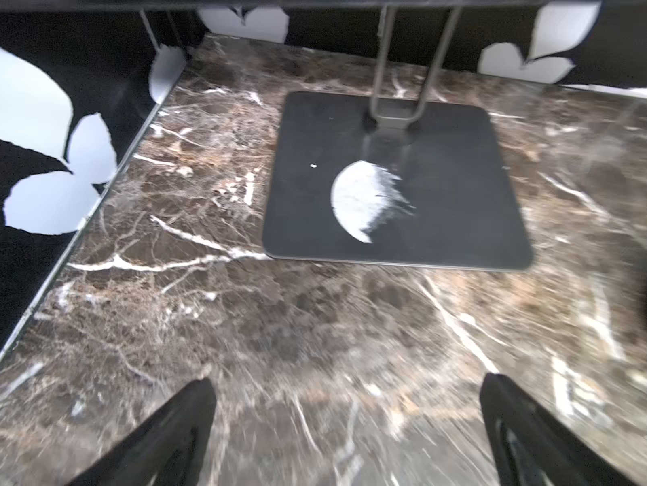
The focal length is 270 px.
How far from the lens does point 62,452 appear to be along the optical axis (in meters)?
0.189

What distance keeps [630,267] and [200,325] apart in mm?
404

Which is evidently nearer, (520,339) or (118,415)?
(118,415)

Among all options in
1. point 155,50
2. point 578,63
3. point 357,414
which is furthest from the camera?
point 578,63

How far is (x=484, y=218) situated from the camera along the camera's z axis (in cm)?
25.8

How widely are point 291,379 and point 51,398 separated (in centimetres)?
16.3

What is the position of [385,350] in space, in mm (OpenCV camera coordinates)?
(50, 80, 216)

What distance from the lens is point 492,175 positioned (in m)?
0.283

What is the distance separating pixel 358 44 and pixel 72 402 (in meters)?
0.472

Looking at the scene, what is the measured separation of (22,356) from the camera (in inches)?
8.45

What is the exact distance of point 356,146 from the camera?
30.0 centimetres

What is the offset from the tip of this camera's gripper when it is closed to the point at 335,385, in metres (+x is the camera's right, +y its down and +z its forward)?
(0.003, 0.051, 0.109)

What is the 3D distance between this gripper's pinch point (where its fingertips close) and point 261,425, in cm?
13.1

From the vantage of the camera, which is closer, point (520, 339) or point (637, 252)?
point (520, 339)

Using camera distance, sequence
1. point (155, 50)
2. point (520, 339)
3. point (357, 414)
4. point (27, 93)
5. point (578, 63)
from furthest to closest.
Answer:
1. point (578, 63)
2. point (155, 50)
3. point (27, 93)
4. point (520, 339)
5. point (357, 414)

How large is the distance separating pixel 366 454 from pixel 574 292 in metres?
0.230

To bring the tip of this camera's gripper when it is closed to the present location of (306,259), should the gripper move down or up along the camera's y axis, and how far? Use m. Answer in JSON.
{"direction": "up", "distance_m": 0.035}

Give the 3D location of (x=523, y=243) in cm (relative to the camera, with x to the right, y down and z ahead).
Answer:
(19.1, 0.0, 24.8)

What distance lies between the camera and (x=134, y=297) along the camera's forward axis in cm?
23.3

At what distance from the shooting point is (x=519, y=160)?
309 millimetres

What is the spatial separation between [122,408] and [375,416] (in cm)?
17.6

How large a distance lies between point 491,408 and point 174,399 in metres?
0.101

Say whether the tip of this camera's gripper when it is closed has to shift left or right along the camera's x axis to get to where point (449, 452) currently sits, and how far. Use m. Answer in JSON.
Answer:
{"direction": "right", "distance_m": 0.081}

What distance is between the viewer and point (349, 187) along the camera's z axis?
0.274 metres

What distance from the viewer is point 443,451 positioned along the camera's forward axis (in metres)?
0.188

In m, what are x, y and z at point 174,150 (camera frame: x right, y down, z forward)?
(-0.159, -0.094, 0.302)

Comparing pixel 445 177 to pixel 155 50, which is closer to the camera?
pixel 445 177
